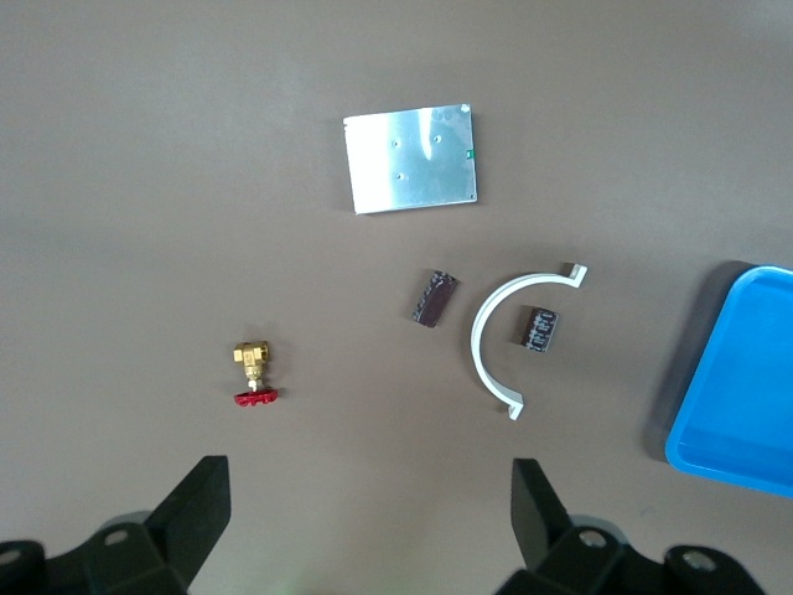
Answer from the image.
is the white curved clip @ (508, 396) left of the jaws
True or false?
false

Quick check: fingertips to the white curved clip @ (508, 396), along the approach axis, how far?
40.7 centimetres

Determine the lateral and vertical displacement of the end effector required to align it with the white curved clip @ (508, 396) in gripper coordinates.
right by 13.9 centimetres / down by 8.6 centimetres

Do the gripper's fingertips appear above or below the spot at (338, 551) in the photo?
above

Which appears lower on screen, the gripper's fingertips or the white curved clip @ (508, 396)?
the gripper's fingertips

